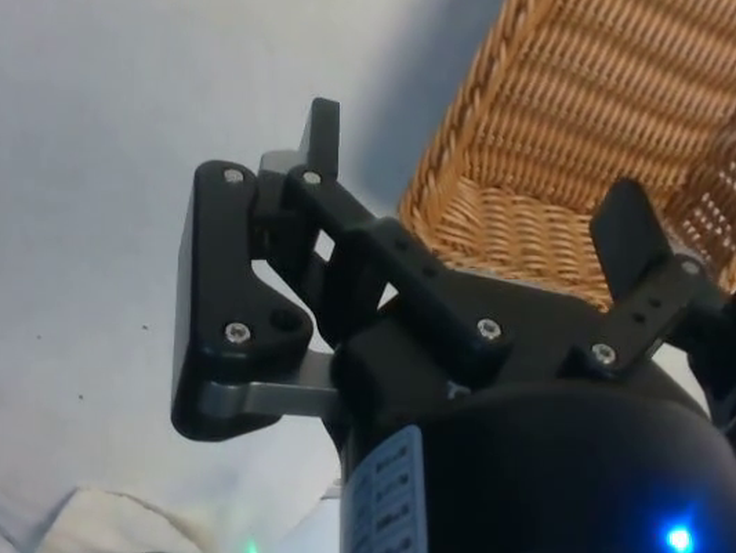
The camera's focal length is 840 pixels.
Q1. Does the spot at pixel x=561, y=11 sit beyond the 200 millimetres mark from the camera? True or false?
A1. True.

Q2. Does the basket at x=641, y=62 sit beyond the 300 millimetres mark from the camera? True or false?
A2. True.

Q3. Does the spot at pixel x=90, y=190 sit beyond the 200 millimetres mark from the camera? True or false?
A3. True.

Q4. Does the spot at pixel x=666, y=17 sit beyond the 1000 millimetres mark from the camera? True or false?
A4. False.

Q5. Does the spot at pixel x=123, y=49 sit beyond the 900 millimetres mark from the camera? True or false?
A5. False.

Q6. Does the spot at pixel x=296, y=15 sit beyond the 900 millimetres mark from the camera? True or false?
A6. False.

